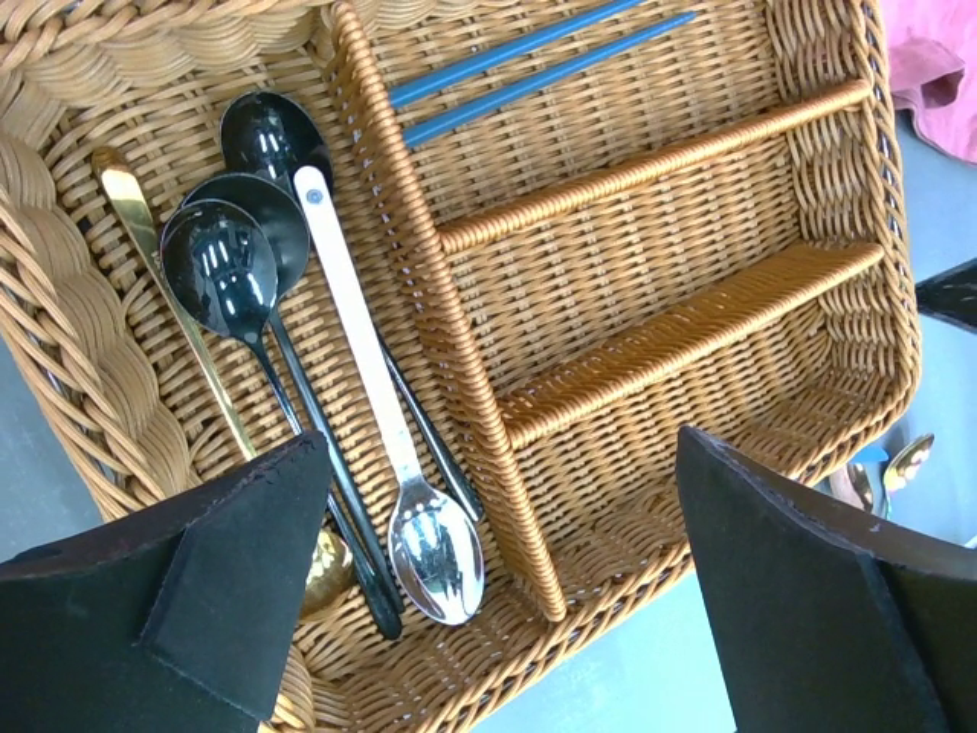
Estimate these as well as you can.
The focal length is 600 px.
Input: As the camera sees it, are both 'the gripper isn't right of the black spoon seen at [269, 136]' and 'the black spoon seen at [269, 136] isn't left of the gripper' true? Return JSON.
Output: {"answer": "no"}
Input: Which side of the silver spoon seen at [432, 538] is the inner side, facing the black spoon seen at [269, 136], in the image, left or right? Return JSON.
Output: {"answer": "left"}
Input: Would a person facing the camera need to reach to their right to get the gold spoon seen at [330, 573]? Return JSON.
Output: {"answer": "yes"}
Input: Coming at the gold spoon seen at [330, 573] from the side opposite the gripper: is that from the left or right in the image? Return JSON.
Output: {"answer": "left"}
